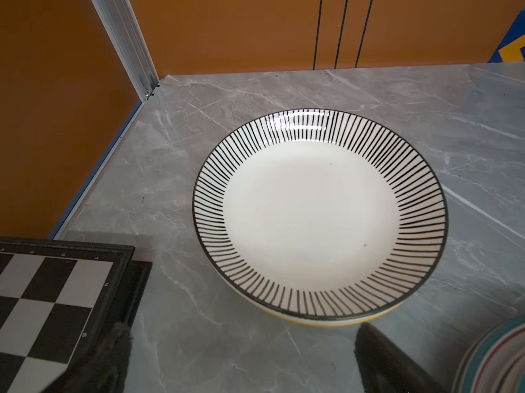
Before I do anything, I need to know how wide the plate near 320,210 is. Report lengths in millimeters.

About 187 millimeters.

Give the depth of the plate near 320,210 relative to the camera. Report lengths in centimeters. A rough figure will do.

About 22 centimeters.

